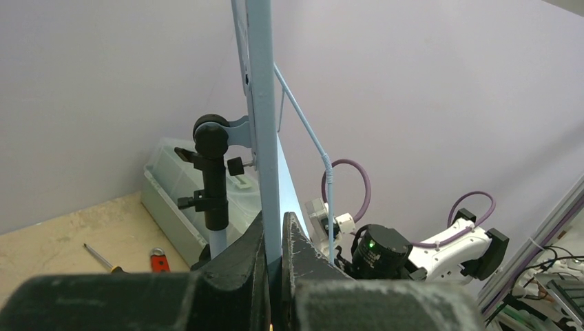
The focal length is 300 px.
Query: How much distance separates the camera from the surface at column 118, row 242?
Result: 69.5 centimetres
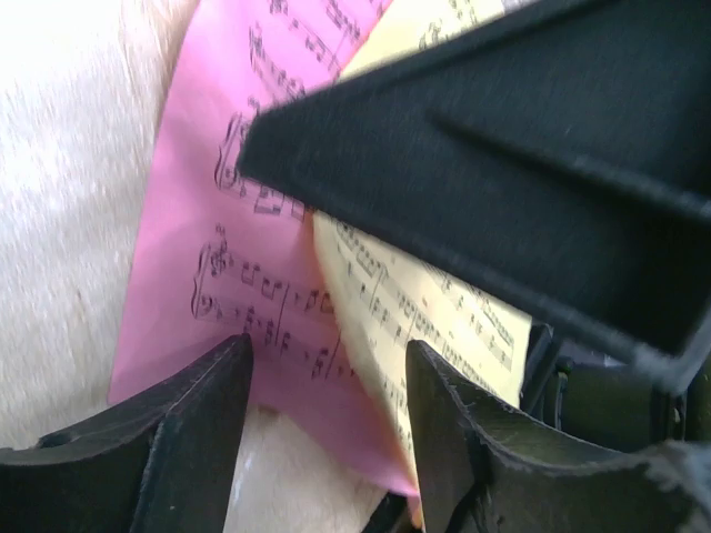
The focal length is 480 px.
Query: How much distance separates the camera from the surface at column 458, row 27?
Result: 24.7 centimetres
